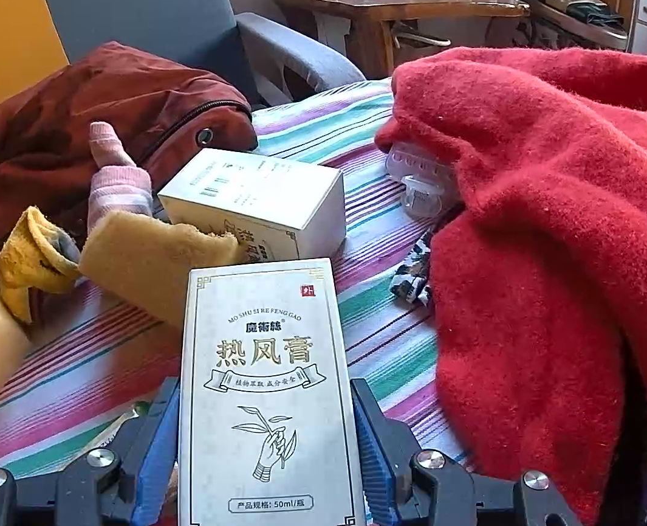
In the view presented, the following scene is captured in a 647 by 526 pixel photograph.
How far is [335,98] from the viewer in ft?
1.174

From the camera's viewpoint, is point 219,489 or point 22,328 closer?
point 219,489

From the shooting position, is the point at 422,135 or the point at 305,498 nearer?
the point at 305,498

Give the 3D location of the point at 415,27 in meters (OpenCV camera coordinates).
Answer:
(0.235, -0.543, 0.728)

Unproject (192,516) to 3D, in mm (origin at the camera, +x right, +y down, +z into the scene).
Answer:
(-32, 67, 78)

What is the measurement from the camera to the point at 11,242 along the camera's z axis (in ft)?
0.584

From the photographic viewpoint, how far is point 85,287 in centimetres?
22.5

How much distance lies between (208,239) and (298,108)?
23.5 centimetres

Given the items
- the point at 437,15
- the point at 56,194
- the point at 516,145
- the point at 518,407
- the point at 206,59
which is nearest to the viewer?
the point at 518,407

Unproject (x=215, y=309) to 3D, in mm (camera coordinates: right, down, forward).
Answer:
(-35, 15, 117)

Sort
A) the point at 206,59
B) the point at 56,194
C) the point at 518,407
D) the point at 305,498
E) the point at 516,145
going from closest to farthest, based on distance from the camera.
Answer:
the point at 305,498, the point at 518,407, the point at 516,145, the point at 56,194, the point at 206,59

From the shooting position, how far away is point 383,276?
212mm

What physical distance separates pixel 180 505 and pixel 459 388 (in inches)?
4.85

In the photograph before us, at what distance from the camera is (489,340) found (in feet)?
0.503

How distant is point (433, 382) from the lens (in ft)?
0.553

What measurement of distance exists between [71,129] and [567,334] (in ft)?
1.119

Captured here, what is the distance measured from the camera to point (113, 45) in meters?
0.272

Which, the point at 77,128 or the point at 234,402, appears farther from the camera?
the point at 77,128

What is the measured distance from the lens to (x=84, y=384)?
0.578 ft

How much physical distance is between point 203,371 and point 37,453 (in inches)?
5.93

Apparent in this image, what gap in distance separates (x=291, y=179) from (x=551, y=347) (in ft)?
0.483

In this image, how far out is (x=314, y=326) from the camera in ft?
0.380

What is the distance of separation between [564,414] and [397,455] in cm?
7.5
